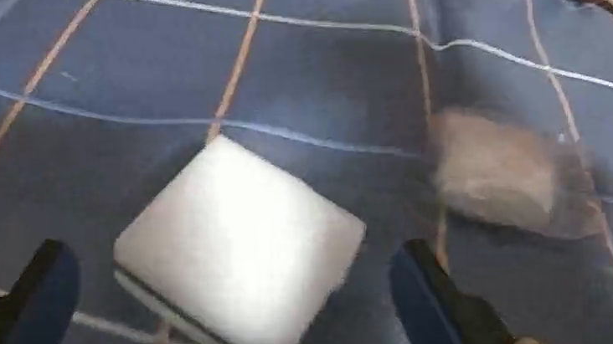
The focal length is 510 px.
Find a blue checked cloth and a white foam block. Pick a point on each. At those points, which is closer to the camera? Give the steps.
Blue checked cloth: at (7, 91), depth ≈ 21.8 cm
White foam block: at (239, 254), depth ≈ 13.7 cm
Comparison: 13.7 < 21.8
Closer to the camera: white foam block
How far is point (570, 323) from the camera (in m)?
0.146
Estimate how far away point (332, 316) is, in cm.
15.1
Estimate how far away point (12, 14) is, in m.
0.264
